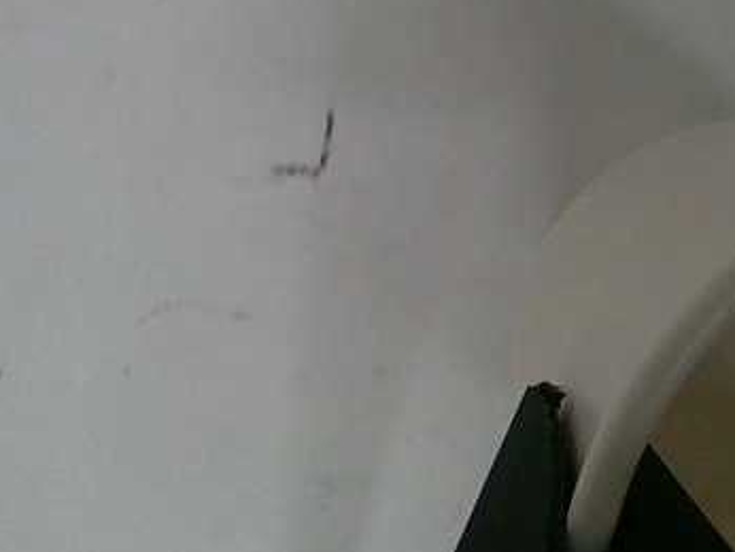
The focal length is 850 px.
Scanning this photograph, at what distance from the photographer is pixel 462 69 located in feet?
0.613

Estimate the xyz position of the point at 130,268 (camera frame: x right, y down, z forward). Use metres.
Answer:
(-0.054, -0.002, 0.205)

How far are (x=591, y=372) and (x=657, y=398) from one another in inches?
0.63

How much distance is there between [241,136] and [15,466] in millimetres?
97

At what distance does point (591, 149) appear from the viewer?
0.184 metres

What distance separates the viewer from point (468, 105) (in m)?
0.188

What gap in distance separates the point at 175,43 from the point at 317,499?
111 millimetres

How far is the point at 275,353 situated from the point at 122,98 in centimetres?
6.9

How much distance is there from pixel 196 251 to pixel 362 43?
0.061 meters

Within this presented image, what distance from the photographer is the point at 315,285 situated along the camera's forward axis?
0.198 m

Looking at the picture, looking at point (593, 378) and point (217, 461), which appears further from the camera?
point (217, 461)

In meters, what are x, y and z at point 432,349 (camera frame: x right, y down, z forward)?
(0.015, 0.016, 0.195)

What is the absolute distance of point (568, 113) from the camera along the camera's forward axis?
184 mm

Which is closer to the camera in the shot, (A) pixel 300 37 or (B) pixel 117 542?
(A) pixel 300 37

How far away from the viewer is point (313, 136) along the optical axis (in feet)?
0.637

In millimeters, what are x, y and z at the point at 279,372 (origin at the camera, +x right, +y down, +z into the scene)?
(-20, 22, 202)

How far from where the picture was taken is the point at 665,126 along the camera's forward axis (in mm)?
180

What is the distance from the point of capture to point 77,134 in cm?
20.3

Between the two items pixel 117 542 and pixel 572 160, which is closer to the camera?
pixel 572 160

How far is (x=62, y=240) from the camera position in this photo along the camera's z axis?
0.681ft

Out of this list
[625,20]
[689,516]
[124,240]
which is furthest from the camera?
[124,240]

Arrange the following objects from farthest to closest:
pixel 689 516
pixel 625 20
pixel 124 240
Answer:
pixel 124 240
pixel 625 20
pixel 689 516

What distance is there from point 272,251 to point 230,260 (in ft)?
0.033
